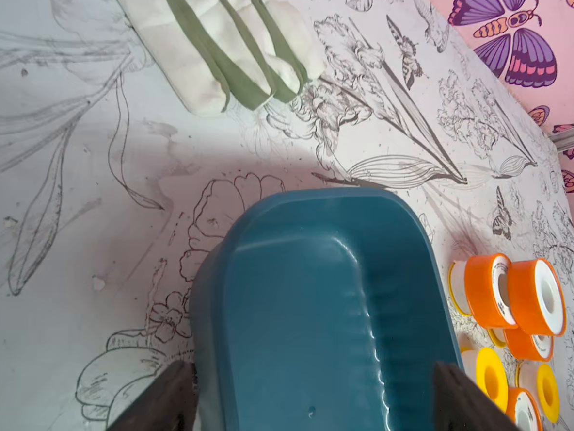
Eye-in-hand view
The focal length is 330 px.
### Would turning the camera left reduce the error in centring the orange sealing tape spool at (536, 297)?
no

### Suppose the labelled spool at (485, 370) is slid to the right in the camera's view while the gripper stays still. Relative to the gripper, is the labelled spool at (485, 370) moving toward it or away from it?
away from it

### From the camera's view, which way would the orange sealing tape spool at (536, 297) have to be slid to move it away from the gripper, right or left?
right

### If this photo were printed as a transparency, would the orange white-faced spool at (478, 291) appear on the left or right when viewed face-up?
right

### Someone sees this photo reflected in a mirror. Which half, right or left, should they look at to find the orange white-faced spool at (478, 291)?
left

